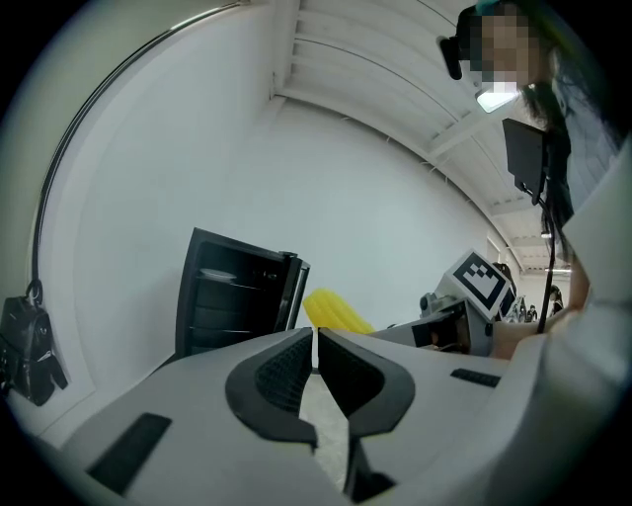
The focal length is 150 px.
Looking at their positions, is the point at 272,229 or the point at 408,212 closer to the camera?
the point at 272,229

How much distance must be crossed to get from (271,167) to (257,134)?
42.8 cm

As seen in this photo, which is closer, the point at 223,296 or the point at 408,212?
the point at 223,296

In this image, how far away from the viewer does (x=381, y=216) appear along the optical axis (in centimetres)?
143.0

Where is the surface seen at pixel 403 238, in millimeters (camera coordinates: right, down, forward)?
(941, -150, 1476)

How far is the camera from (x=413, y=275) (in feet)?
4.887

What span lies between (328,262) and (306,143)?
1.197 metres

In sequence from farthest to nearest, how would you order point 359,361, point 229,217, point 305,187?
point 305,187 → point 229,217 → point 359,361

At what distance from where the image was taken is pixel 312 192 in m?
1.291

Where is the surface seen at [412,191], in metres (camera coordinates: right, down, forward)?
(1.156, -0.741, 1.544)

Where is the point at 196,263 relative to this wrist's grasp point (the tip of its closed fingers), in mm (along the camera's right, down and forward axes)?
(-403, -18, 302)

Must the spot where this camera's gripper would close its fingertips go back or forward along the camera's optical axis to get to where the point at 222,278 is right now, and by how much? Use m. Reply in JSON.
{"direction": "forward", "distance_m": 0.477}

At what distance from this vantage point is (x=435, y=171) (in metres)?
1.682

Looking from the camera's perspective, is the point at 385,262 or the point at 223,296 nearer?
the point at 223,296

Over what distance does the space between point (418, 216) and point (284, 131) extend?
174.8cm

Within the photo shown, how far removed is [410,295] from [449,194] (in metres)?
1.698

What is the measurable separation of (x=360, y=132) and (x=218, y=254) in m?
1.914

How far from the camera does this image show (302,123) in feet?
4.288

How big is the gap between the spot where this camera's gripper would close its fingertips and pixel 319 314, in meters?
0.045

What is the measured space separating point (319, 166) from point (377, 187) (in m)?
0.645

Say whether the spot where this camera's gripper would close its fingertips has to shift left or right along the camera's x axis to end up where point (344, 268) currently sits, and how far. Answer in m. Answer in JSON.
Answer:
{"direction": "right", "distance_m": 0.243}

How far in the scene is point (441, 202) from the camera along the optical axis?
1.662 meters

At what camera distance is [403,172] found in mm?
1533

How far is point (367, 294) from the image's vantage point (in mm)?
1367

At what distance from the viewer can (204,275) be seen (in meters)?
0.540

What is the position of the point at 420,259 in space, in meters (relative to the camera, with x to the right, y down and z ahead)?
(1.199, 0.080, 1.519)

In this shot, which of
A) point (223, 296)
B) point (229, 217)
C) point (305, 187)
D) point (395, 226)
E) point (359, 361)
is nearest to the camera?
point (359, 361)
